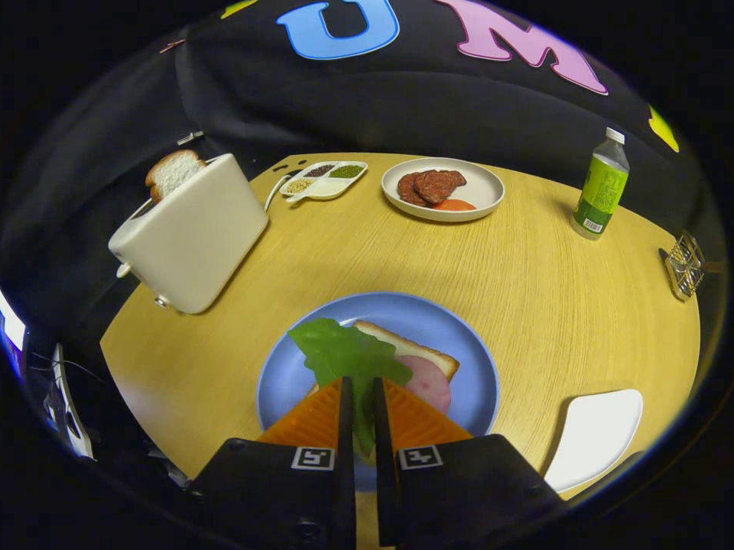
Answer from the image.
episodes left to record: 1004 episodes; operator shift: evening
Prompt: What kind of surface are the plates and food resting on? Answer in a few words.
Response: A light wood-grain table

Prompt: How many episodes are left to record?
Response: There are 1004 episodes left to record.

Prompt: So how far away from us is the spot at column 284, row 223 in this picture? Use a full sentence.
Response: The estimated depth of the spot at column 284, row 223 from the camera is 38.1 cm.

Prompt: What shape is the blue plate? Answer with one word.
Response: Round

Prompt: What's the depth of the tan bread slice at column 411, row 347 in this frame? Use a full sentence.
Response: The distance from the camera to the tan bread slice at column 411, row 347 is 18.8 cm.

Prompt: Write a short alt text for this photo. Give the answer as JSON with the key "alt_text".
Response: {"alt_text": "A gripper holds a green leaf over a sandwich being made on a blue plate, with a toaster and a bottle on the table."}

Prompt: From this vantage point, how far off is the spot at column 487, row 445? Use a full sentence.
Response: As far as I can tell, the spot at column 487, row 445 is 5.9 cm from the camera.

